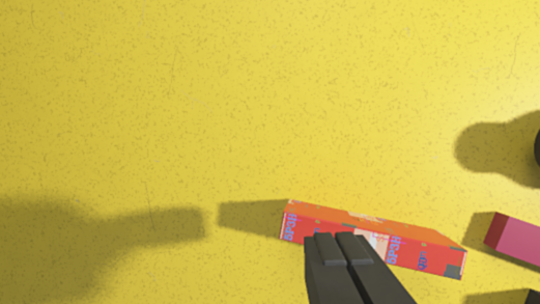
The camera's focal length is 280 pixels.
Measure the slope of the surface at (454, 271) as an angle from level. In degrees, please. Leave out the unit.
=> 0
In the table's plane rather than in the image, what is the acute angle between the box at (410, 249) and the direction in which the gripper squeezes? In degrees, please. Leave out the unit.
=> 12
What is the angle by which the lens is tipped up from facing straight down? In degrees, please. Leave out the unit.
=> 9
